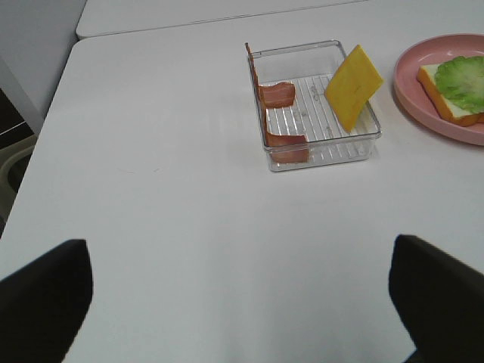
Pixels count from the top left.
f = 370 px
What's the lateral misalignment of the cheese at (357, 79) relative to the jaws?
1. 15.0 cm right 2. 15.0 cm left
1
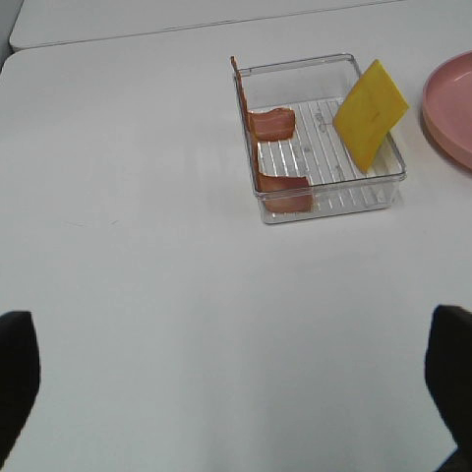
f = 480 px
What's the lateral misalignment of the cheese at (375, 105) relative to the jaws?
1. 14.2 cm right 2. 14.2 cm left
1
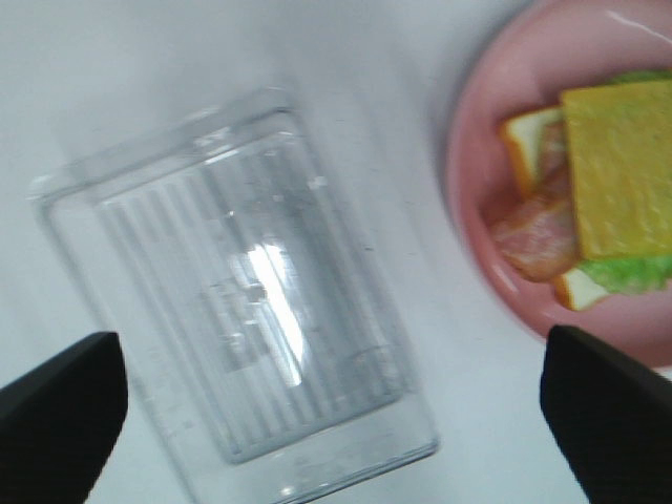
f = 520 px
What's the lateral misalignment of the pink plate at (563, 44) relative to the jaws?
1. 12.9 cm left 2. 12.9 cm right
2
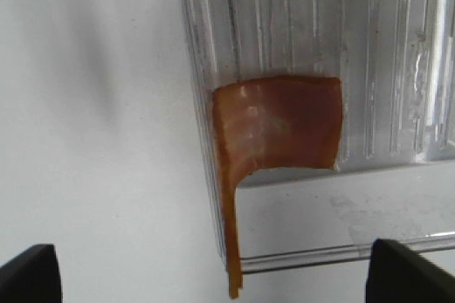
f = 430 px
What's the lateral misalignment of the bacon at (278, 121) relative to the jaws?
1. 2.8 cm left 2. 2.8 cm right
2
